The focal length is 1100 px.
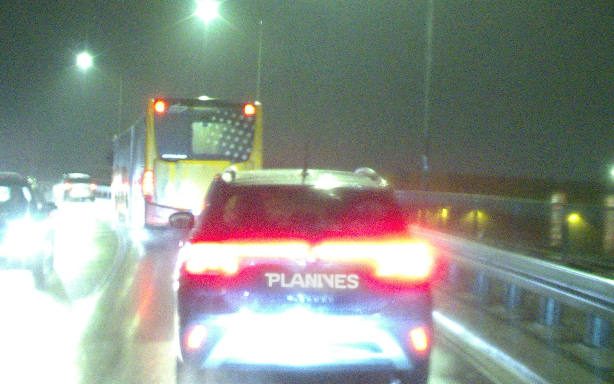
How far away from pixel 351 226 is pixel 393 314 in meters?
0.57

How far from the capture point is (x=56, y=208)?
51.4ft

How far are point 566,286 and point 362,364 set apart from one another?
3631 mm

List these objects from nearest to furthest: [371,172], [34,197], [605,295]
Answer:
[371,172] → [605,295] → [34,197]

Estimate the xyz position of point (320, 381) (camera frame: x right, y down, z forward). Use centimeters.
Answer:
(9, 110, 629)

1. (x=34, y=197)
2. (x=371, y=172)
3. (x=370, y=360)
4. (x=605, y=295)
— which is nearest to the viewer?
(x=370, y=360)

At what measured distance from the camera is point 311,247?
20.7 feet

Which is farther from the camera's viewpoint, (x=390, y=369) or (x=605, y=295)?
(x=605, y=295)

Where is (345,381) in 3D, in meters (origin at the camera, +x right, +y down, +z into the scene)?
(0.23, 1.10, 6.30)

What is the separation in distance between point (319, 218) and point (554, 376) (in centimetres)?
259

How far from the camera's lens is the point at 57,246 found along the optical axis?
15.5 meters

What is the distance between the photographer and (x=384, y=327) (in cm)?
635

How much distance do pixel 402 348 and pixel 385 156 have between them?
1130 mm

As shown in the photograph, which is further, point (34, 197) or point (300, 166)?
point (34, 197)

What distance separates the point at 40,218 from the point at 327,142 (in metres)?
9.99

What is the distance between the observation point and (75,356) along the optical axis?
8.84 meters

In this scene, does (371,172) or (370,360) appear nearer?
(370,360)

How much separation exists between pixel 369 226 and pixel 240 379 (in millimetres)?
1142

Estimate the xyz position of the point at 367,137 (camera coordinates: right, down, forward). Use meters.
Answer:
(0.36, -0.29, 6.32)

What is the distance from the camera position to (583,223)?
57.5ft

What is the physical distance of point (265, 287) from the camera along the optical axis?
6.33 metres

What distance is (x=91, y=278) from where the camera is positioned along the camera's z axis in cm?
1499

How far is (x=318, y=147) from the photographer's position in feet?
21.0
